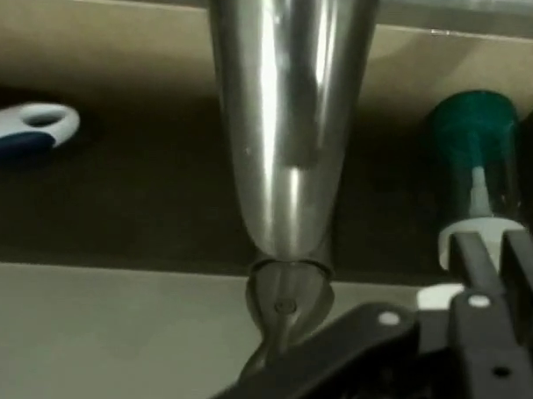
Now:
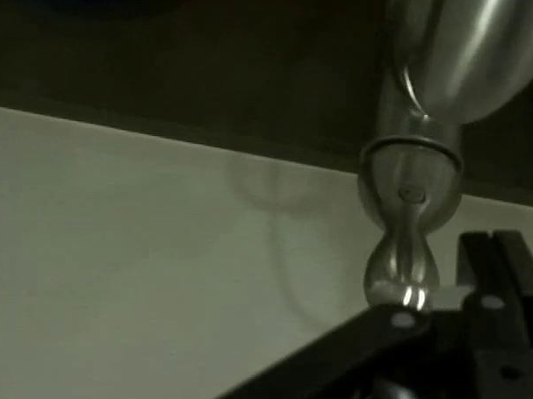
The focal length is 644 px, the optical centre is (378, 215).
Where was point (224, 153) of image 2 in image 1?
[142, 274]
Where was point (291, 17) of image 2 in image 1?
[192, 147]
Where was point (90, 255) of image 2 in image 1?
[26, 382]
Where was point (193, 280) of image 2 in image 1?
[122, 392]
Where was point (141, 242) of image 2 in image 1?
[73, 364]
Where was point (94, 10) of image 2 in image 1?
[15, 163]
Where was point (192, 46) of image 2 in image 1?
[106, 183]
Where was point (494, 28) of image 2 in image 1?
[272, 217]
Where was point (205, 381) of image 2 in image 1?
out of view
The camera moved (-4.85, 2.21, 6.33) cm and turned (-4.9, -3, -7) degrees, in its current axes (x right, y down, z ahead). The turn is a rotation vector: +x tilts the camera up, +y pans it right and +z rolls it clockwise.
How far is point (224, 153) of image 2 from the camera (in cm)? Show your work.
In image 1: (142, 274)
Lens distortion: small
Without the rotation = (142, 274) rotated by (4.9, 3, 7) degrees = (178, 192)
Parallax in x = 178 - 224 = -46 px
Pixels from centre = 178 - 378 = -200 px
Depth = (focal length * move right - pixels from centre * move ahead) / parallax = (644 * (-4.85) - (-200) * 6.33) / (-46) = (-3123.4 - (-1266)) / (-46) = -1857.4 / (-46) = 40.4 cm
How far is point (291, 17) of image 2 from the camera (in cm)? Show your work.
In image 1: (192, 147)
Lens distortion: small
Without the rotation = (192, 147) rotated by (4.9, 3, 7) degrees = (239, 72)
Parallax in y = 72 - 17 = 55 px
Pixels from centre = 72 - 215 = -143 px
Depth = (focal length * move down - pixels from centre * move ahead) / parallax = (644 * 2.21 - (-143) * 6.33) / 55 = (1423.24 - (-905.19)) / 55 = 2328.43 / 55 = 42.3 cm
